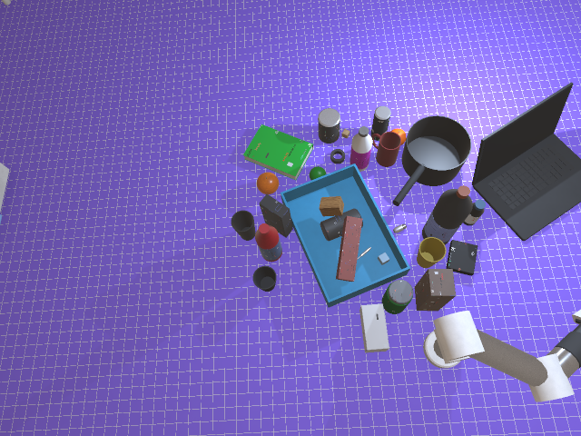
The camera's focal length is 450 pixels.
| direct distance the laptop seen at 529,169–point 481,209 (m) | 0.30 |
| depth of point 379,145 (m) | 1.46 |
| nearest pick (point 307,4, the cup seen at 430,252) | cup seen at 430,252 |
